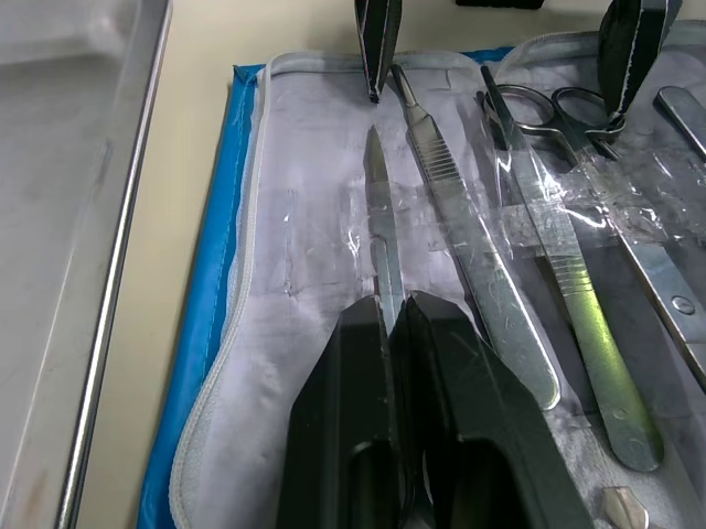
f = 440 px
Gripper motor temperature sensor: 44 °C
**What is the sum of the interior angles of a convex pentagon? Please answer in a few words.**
540 degrees

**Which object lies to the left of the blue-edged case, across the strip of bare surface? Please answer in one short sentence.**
A metal tray or basin lies to the left of the case.

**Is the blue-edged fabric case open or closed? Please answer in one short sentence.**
The blue-edged fabric case is open.

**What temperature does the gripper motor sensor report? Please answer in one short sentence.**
The gripper motor sensor reports a temperature of 44 °C.

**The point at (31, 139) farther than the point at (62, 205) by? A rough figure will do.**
About 23 mm

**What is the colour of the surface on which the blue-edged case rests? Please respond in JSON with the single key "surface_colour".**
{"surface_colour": "beige"}

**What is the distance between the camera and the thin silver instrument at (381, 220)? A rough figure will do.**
About 121 mm

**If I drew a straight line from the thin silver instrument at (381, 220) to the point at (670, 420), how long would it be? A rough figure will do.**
About 79 mm

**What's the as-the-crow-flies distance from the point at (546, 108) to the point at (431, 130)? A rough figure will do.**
About 40 mm

